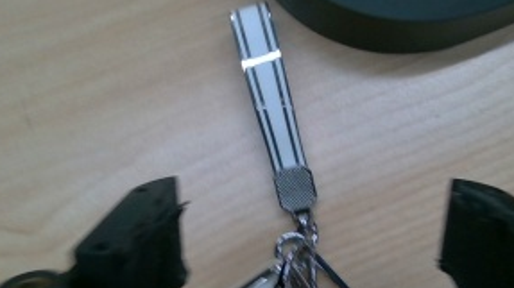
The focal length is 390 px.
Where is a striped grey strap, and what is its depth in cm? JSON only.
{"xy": [262, 63], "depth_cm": 15.5}
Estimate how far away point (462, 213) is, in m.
0.09
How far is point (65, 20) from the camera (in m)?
0.18
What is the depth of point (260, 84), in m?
0.16
